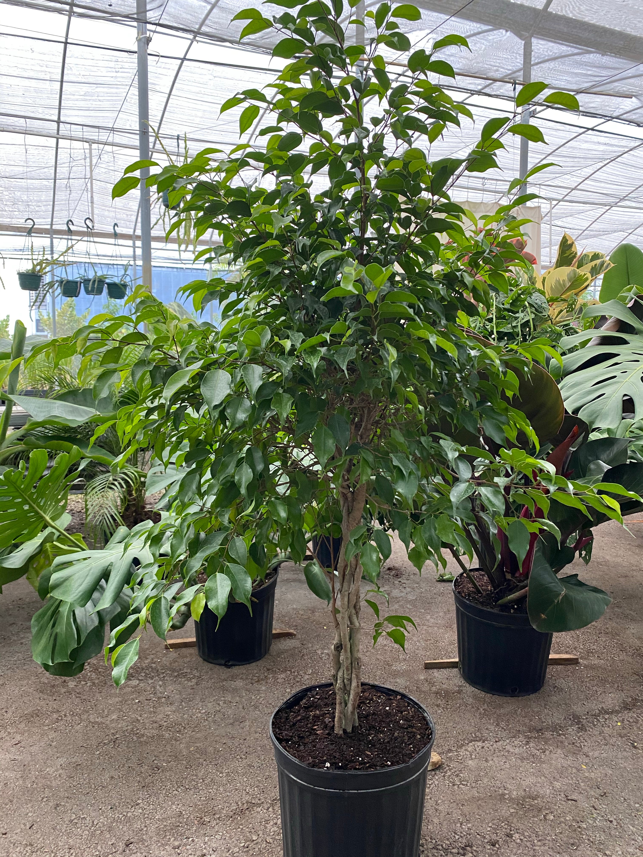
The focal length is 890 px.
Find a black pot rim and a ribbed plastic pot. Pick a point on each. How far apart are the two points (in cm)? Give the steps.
Black pot rim: at (355, 775), depth ~ 160.2 cm
Ribbed plastic pot: at (500, 650), depth ~ 233.6 cm
Offset across the image ~ 41.2 cm
Depth offset = 233.6 - 160.2 = 73.4 cm
Total distance = sqrt(offset across the image**2 + depth offset**2) = sqrt(41.2**2 + 73.4**2) = 84.2 cm
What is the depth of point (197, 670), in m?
2.47
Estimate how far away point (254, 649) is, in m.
2.51
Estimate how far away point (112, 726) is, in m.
2.19
